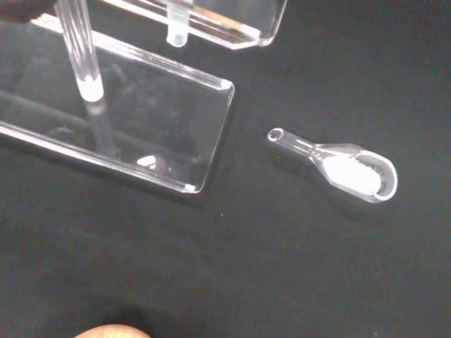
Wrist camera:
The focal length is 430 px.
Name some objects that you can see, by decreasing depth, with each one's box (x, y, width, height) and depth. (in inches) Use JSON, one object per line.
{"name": "clear glass weighing funnel", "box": [268, 128, 129, 75], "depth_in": 13.4}
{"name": "clear glass weighing funnel", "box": [0, 15, 234, 178], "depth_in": 12.9}
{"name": "clear glass weighing funnel", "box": [101, 0, 186, 49], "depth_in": 6.0}

